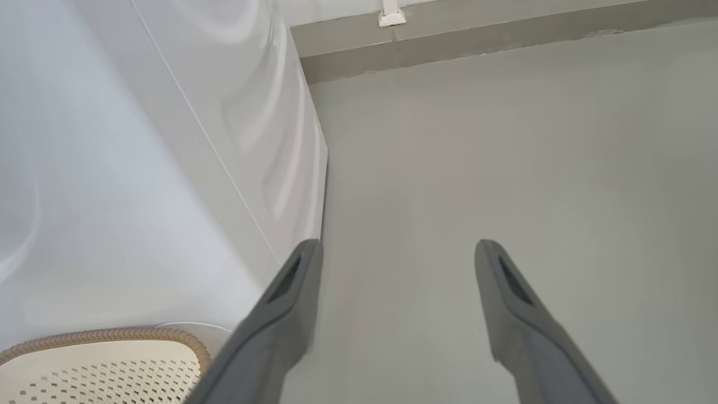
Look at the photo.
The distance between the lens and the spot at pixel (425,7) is 117.7 cm.
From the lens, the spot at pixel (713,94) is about 71.5 cm away.
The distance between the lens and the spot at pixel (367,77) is 106.4 cm.
